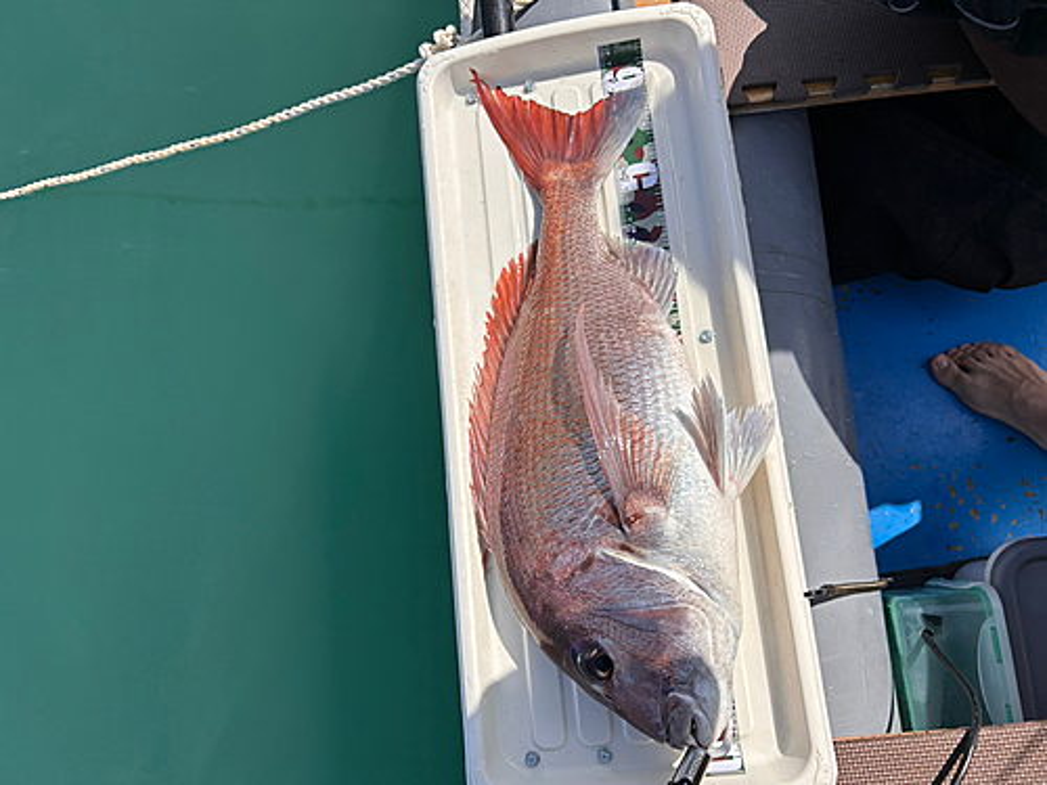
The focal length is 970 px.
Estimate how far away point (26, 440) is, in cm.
124.7
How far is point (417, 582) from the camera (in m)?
1.16
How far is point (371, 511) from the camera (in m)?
1.18
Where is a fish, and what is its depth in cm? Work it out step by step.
Position in the image: (608, 442)
Edge pixels: (539, 103), (671, 744)
Apparent size = sqrt((671 - 539)**2 + (744 - 103)**2) = 654 px
Physical size ~ 60.0 cm
Distance = focal length * physical size / apparent size = 970 * 60.0 / 654 = 89.0 cm
